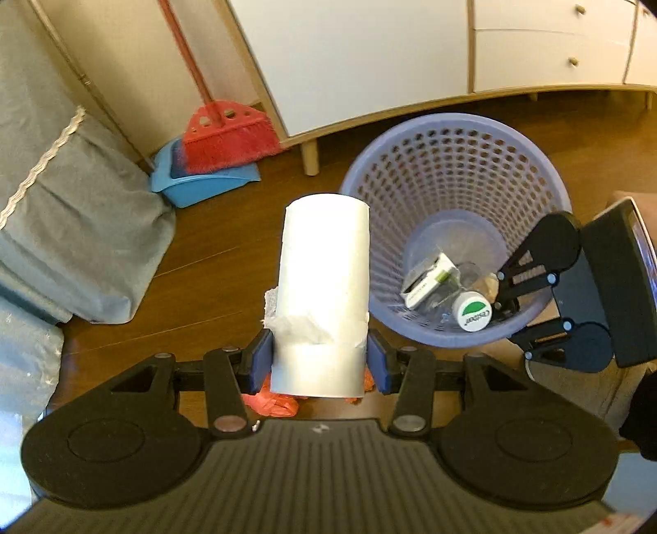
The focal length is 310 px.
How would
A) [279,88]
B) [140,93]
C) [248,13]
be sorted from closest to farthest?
[248,13], [279,88], [140,93]

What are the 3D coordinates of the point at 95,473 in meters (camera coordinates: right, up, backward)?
(-0.045, -0.038, -0.038)

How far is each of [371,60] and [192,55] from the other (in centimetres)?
35.6

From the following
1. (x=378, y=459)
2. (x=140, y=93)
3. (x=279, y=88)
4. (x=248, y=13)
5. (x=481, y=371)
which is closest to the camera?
(x=378, y=459)

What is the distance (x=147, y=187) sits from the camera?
589mm

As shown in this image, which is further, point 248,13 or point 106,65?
point 106,65

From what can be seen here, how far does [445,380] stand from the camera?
0.295 feet

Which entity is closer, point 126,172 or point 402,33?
point 402,33

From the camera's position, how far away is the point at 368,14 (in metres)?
0.329

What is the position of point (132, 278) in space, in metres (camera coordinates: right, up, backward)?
(-0.425, -0.009, -0.584)

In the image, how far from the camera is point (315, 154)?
58.4 cm

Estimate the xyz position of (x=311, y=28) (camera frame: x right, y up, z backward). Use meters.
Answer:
(-0.024, 0.348, -0.339)

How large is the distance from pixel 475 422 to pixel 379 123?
0.726m

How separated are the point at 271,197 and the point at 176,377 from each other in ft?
1.901

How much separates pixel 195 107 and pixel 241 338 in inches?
21.43

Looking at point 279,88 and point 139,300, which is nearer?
point 279,88

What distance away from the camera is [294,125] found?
1.594ft

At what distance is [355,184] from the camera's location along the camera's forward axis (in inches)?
11.85

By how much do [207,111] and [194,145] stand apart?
9.0cm

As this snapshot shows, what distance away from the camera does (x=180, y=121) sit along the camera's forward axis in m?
0.640

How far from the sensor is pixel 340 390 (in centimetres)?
12.9

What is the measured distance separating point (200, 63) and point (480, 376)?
0.734 meters

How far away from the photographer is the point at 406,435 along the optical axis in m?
0.060
